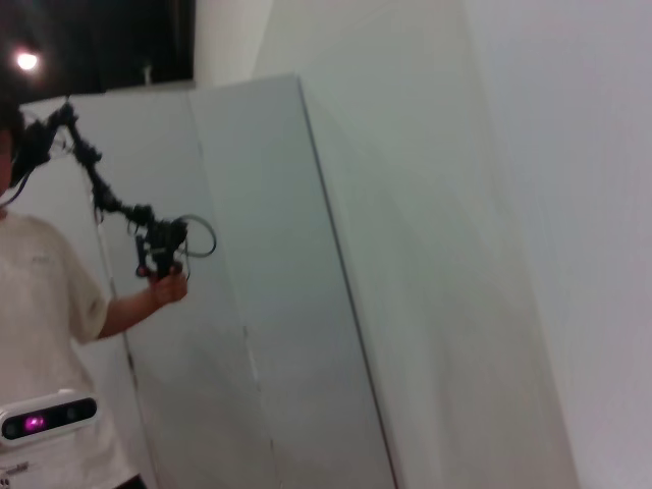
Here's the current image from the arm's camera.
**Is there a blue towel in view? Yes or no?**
No.

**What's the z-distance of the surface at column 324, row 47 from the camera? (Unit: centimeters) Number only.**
146

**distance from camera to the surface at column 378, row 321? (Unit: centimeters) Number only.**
158

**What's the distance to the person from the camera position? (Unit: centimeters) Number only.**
120

